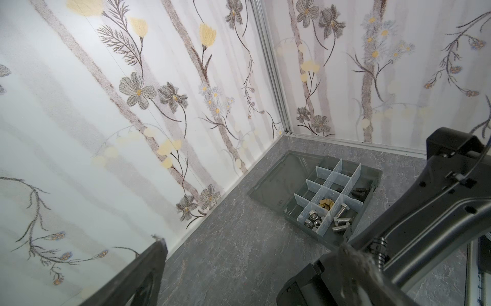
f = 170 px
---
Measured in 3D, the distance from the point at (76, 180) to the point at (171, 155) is 0.255m.
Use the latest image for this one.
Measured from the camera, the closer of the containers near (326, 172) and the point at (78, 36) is the point at (78, 36).
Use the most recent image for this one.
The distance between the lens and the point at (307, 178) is 0.670m.
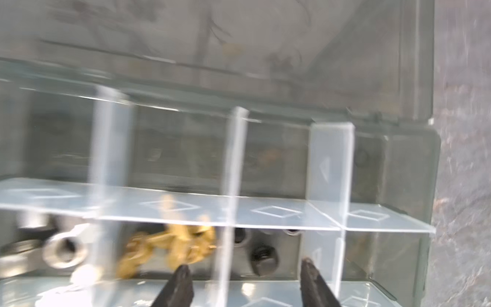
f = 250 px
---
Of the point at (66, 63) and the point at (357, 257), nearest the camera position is the point at (66, 63).
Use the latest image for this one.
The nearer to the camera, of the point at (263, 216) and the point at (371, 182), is the point at (263, 216).
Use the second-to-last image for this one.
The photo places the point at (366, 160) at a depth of 0.654m.
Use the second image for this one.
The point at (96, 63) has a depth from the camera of 0.174m.
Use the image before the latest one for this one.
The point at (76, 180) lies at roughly 0.462m from the camera.
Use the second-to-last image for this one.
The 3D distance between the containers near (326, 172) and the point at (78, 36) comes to 0.797m.
